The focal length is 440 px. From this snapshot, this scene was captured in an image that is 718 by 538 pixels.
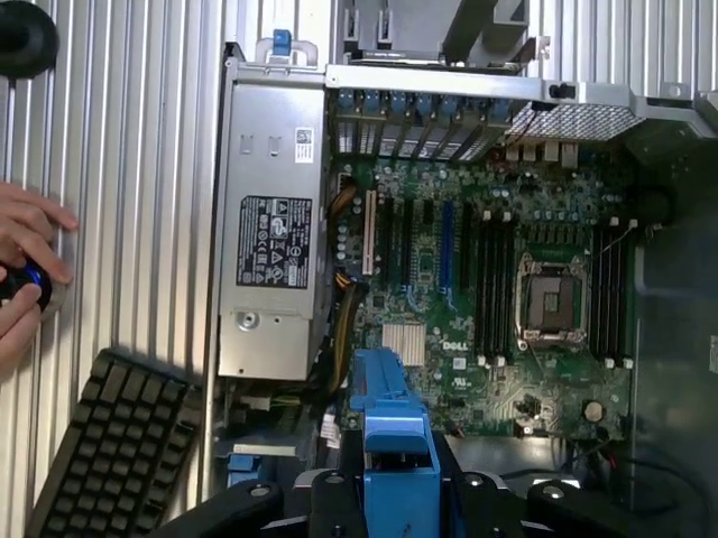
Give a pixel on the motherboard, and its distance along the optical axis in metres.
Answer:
(495, 303), 0.464 metres

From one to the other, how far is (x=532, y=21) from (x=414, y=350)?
0.392m

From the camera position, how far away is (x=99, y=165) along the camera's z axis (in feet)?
1.544

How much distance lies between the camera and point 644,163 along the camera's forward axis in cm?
43.2

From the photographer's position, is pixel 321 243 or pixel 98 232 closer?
pixel 321 243

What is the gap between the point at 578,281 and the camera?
1.537 feet

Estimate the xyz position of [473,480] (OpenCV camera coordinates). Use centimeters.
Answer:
(2.6, 4.7, 9.9)

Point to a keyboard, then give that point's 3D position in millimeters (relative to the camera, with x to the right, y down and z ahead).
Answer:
(111, 444), at (-245, 169, 433)

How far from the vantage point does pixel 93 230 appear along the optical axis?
469mm

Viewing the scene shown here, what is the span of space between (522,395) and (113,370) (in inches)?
16.45

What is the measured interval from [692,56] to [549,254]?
0.960 ft

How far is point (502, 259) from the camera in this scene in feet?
1.526

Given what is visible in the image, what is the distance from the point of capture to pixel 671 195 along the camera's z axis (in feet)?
1.402

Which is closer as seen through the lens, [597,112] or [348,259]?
[597,112]

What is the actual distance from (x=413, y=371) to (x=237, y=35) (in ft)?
1.348

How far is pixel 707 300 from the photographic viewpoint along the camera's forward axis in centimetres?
37.8

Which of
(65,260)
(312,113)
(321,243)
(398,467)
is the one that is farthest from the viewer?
(65,260)

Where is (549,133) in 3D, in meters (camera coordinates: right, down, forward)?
(0.179, -0.132, 0.411)

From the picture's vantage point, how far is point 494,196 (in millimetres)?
467
